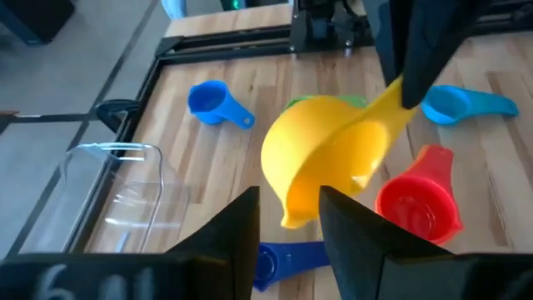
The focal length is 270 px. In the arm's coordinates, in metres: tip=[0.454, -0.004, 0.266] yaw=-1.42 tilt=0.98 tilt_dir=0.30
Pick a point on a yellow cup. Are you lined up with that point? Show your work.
Yellow cup: at (334, 158)
Spot straight below the gripper: (327, 294)
Error right in the picture ≈ 0.020 m
Error up in the picture ≈ 0.041 m
Picture right, in the arm's axes = (cos(yaw), sin(yaw)) = (cos(-1.42), sin(-1.42)) = (0.150, -0.989)
Picture up, in the arm's axes = (-sin(yaw), cos(yaw)) = (0.989, 0.150)
Move = error right * picture right + error up * picture up = 0.020 * (0.150, -0.989) + 0.041 * (0.989, 0.150) = (0.044, -0.014) m
Target = tip + move = (0.454, -0.004) + (0.044, -0.014) = (0.498, -0.018) m
Distance to move = sqrt(0.044^2 + (-0.014)^2) = 0.046 m
Lined up (within 0.02 m)? 0.046 >= 0.02, so no
